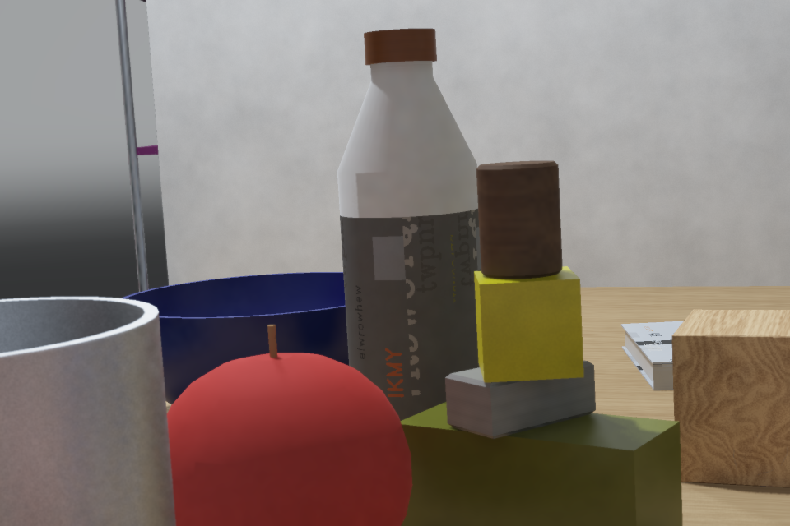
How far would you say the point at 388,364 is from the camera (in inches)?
19.82

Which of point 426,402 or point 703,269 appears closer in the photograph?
point 426,402

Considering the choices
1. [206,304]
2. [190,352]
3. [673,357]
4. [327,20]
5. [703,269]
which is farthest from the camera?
[327,20]

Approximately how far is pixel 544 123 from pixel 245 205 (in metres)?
0.287

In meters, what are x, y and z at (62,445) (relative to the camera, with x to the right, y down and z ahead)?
(-0.067, 0.037, 0.247)

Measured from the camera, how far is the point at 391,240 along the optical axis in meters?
0.496

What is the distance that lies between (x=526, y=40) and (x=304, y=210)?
0.251 meters

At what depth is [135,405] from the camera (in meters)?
0.263

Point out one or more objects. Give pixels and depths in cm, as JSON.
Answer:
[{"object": "cube", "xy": [529, 327], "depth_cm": 41.8}, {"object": "cylinder", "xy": [519, 219], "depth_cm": 41.9}]

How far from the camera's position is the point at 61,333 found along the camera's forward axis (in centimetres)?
31.7

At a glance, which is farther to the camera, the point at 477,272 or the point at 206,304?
the point at 206,304

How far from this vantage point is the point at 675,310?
0.892 m

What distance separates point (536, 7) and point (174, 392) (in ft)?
1.793

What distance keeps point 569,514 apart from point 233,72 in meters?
0.771

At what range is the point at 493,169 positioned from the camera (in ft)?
1.379

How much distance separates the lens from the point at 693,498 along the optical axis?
0.472 meters

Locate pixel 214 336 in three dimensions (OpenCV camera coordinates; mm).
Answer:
(-83, 34, 565)

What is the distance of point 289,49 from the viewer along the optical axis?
1.091 metres
